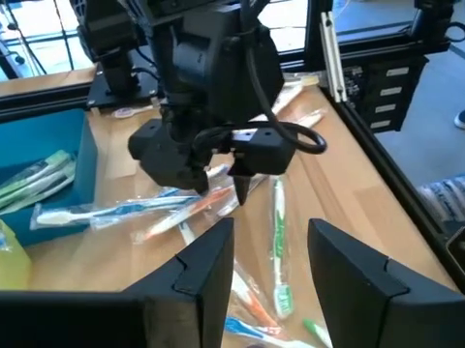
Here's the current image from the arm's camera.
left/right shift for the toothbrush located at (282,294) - 3.1 centimeters right
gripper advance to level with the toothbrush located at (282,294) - 16.0 centimeters
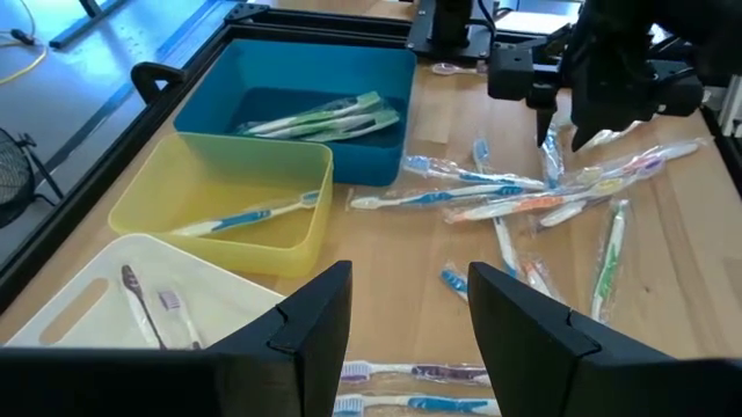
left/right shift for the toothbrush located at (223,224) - 16.6 centimeters left
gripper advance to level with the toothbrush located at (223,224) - 25.9 centimeters
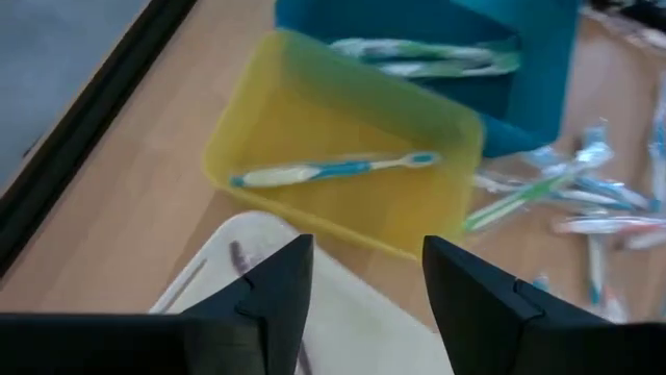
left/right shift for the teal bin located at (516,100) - 17.7 centimeters right
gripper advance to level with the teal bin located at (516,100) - 26.4 centimeters
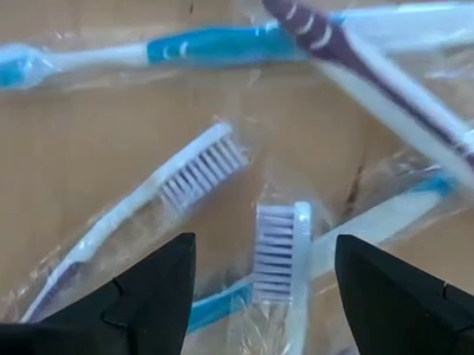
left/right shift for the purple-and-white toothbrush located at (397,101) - 3.6 centimeters right
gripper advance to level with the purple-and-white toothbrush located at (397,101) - 1.0 centimeters
